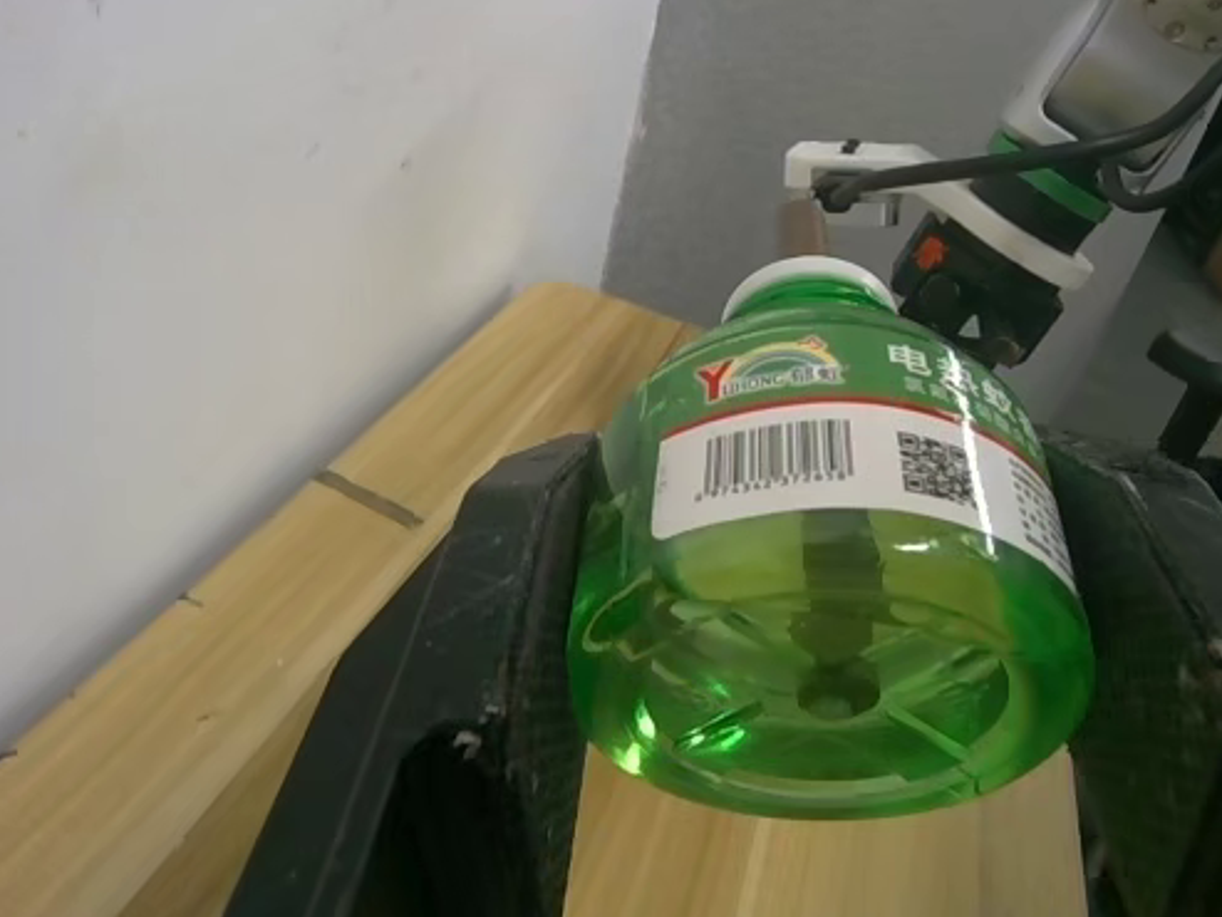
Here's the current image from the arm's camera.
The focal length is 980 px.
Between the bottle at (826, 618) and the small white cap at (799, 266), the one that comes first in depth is the bottle.
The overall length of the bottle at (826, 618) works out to 2 inches.
